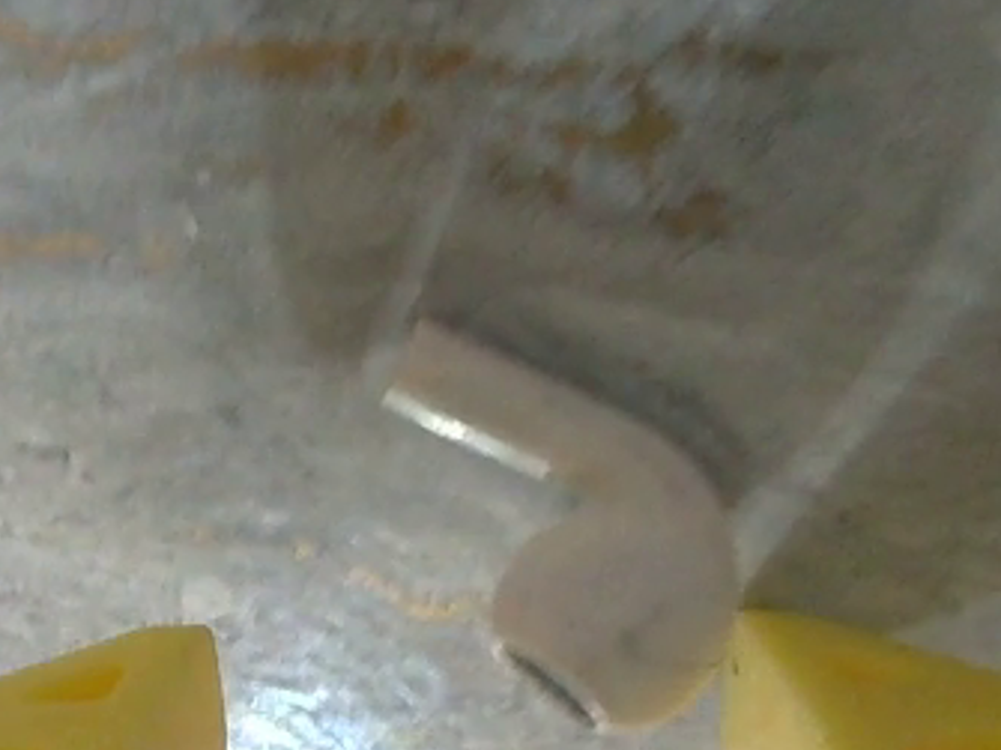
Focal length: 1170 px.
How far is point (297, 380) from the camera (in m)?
0.086
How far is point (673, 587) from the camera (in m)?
0.075
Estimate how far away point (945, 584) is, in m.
0.084
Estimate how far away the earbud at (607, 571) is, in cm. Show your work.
Real size ≈ 2.5 cm
Endpoints: (511, 361), (674, 716)
Size in pixels = √((674 - 511)² + (716 - 361)²) = 391 px
Distance from the camera = focal length × real size / size in pixels = 1170 × 2.5 / 391 = 7.5 cm
